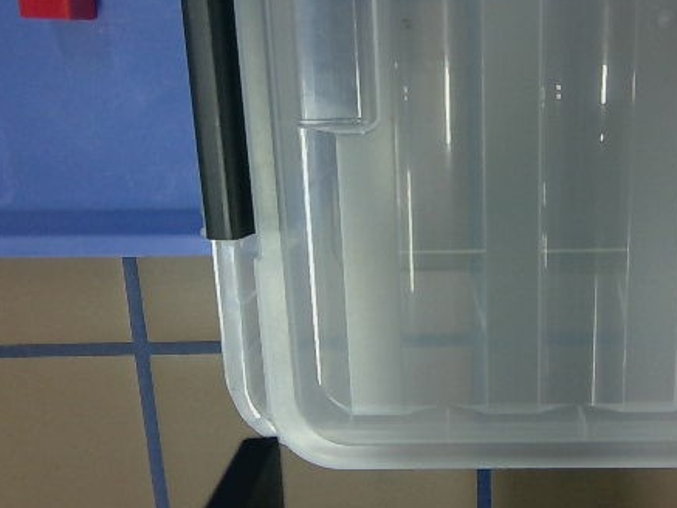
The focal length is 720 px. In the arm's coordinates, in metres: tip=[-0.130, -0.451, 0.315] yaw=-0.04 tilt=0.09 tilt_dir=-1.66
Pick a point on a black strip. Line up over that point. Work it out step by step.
Black strip: pixel (208, 50)
Going straight down, the gripper lands at: (464, 185)
Error right in the picture ≈ -0.101 m
Error up in the picture ≈ 0.090 m
Picture right, in the arm's axes = (cos(yaw), sin(yaw)) = (cos(-0.04), sin(-0.04)) = (0.999, -0.040)
Picture up, in the arm's axes = (-sin(yaw), cos(yaw)) = (0.040, 0.999)
Move = error right × picture right + error up × picture up = -0.101 × (0.999, -0.040) + 0.090 × (0.040, 0.999) = (-0.097, 0.094) m
Goal = tip + move = (-0.130, -0.451) + (-0.097, 0.094) = (-0.227, -0.357) m
Distance to move = √((-0.097)² + 0.094²) = 0.135 m
Lined up before the move (within 0.02 m)? 0.135 ≥ 0.02, so no
